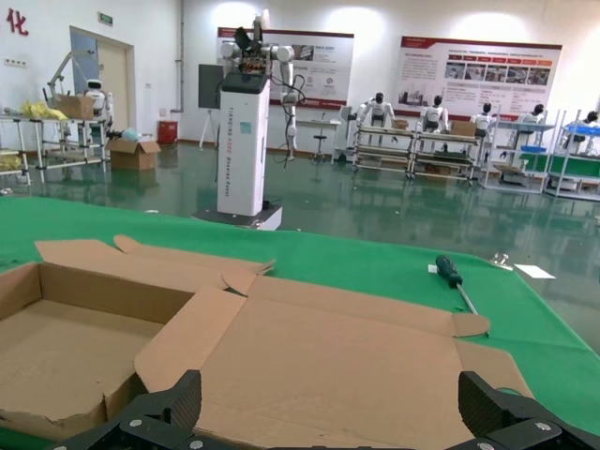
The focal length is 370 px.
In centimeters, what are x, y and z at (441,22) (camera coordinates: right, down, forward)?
(221.8, -325.9, 580.3)

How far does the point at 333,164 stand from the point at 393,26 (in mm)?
2425

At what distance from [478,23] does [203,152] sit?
4.995 metres

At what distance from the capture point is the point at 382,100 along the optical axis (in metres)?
6.106

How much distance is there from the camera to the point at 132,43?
601.4cm

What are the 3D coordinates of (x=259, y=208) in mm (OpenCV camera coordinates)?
(-318, -138, 2736)

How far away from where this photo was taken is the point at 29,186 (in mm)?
3961

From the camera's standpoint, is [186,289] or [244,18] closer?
[186,289]

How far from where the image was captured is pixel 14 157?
396.3cm

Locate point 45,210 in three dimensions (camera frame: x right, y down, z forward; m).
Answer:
(-0.598, -0.039, 0.847)

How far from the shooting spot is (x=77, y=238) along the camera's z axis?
2.328ft

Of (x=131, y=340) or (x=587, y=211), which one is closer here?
(x=131, y=340)

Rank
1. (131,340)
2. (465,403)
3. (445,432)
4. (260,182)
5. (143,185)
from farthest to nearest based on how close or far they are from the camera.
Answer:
1. (143,185)
2. (260,182)
3. (131,340)
4. (445,432)
5. (465,403)

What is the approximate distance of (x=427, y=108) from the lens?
5.744 m

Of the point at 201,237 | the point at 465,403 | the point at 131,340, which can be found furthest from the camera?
the point at 201,237

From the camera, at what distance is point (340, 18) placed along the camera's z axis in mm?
6039

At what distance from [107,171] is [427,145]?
467.1 centimetres

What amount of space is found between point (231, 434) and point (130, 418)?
18.0 cm

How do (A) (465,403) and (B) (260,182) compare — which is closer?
(A) (465,403)

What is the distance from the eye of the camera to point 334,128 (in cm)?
637.4

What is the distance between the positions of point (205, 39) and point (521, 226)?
19.346ft

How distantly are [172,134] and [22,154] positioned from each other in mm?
3070

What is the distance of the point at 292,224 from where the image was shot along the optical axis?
3402 millimetres
